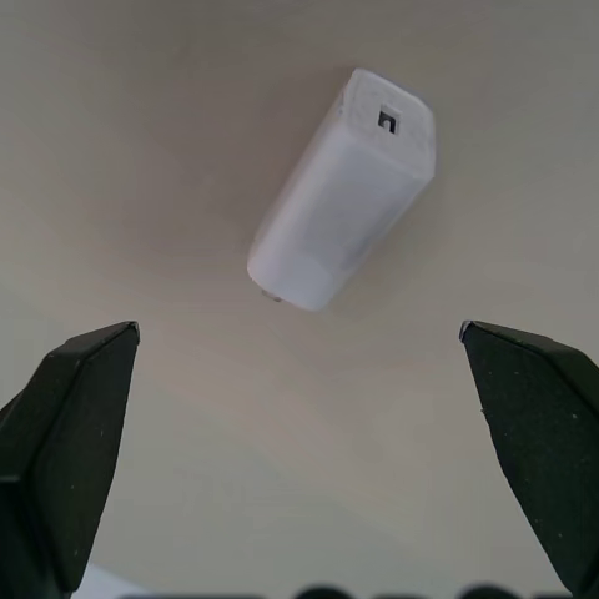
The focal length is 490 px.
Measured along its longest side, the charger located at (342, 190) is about 6.2 cm.
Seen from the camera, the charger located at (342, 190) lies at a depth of 11.5 cm.
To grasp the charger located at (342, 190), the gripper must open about 2.7 cm.
